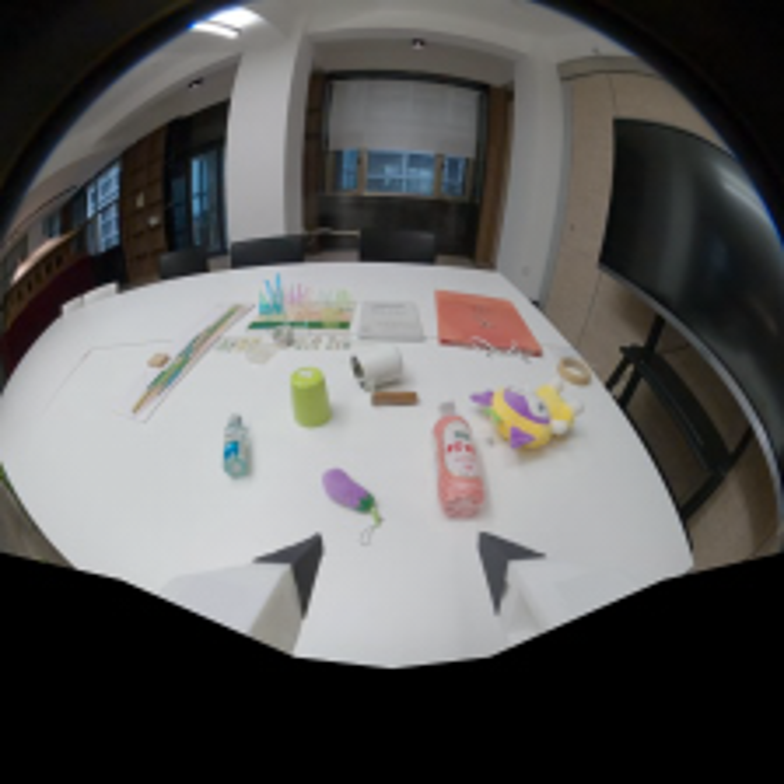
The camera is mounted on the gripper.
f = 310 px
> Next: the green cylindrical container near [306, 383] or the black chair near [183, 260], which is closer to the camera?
green cylindrical container
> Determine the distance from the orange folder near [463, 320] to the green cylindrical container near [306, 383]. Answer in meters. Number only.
0.570
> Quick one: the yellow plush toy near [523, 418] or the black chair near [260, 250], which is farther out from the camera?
black chair
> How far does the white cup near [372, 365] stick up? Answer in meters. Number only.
0.076
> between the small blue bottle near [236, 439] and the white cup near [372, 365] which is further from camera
white cup
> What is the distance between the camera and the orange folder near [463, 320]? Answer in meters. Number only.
0.884
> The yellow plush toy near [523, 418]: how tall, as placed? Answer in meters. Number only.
0.084
